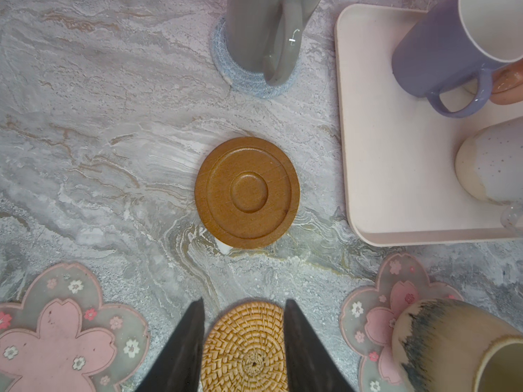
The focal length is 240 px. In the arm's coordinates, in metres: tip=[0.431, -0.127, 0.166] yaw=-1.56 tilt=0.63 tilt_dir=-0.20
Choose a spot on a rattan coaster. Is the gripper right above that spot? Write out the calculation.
Rattan coaster: at (243, 350)
Going straight down, the gripper lands at: (218, 253)
Offset right in the image ≈ 0.025 m
Offset up in the image ≈ -0.086 m
Image right, in the arm's axes = (cos(yaw), sin(yaw)) = (cos(-1.56), sin(-1.56)) = (0.011, -1.000)
Image up, in the arm's axes = (-sin(yaw), cos(yaw)) = (1.000, 0.011)
Move = offset right × image right + offset up × image up = 0.025 × (0.011, -1.000) + (-0.086) × (1.000, 0.011) = (-0.086, -0.026) m
Target = tip + move = (0.431, -0.127) + (-0.086, -0.026) = (0.345, -0.153) m
Length of the move = √((-0.086)² + (-0.026)²) = 0.090 m
Lined up (within 0.02 m)? 0.090 ≥ 0.02, so no
